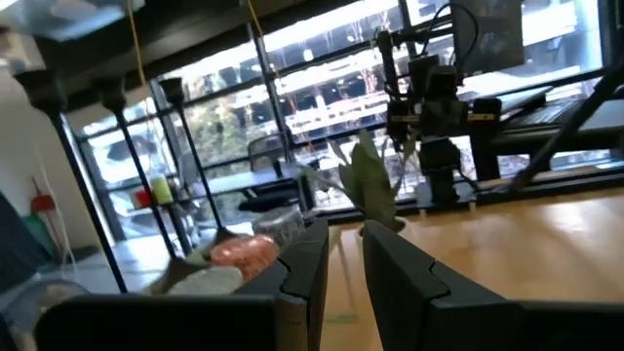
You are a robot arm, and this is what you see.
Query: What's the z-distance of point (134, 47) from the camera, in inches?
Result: ~129.6in
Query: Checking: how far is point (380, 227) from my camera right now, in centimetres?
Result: ~9.7cm
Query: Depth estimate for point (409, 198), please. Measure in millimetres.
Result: ~813mm
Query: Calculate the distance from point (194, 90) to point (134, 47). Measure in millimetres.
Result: ~715mm
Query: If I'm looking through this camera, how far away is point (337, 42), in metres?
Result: ~3.106m
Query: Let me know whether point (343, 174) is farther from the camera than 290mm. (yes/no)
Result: Yes
